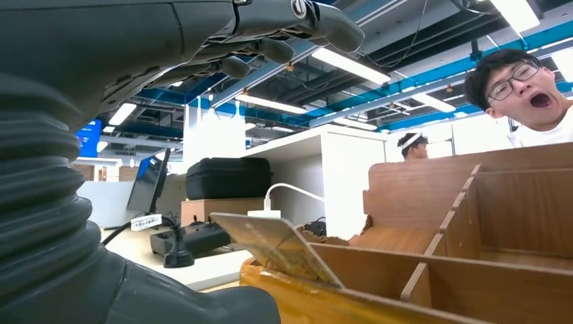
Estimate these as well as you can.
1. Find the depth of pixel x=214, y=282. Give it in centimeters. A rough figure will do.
33 centimeters.
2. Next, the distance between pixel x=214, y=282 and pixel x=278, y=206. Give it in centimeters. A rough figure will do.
48 centimeters.
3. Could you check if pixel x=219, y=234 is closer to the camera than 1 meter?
Yes.
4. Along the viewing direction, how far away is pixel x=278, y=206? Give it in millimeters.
804 millimeters.
